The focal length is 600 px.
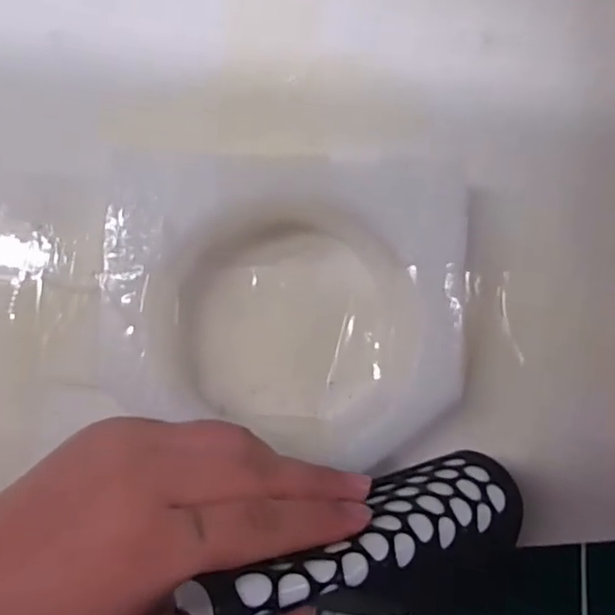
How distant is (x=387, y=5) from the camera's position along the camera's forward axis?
29.7 cm

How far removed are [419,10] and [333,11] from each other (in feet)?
0.14

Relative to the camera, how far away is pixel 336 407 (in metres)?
0.28

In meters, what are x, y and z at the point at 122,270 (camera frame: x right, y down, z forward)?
(-0.072, -0.014, 0.232)

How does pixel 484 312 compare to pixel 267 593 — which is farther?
pixel 484 312

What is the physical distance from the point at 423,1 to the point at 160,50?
13.5 centimetres

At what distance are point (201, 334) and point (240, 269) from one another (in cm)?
3.4

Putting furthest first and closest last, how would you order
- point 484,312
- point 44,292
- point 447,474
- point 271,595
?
point 484,312
point 44,292
point 447,474
point 271,595

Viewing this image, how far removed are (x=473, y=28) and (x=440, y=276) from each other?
13.9 cm

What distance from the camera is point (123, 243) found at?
0.766 feet

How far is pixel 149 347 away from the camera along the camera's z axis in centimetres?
23.5

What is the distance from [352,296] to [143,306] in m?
0.10

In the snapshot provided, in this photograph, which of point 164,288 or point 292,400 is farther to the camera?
point 292,400

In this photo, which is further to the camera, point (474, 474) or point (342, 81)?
point (342, 81)

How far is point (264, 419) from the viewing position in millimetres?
270

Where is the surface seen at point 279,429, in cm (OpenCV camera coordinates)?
(-1.2, 5.4, 26.4)

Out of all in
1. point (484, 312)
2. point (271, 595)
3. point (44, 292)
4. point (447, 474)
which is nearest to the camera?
point (271, 595)

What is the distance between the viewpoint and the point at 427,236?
0.829 ft

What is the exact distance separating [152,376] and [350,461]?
85 mm

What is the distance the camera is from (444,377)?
0.25 m

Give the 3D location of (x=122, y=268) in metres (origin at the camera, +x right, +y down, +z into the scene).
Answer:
(-0.072, -0.015, 0.232)

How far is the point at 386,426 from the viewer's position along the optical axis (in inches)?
9.69

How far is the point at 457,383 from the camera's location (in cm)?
24.9
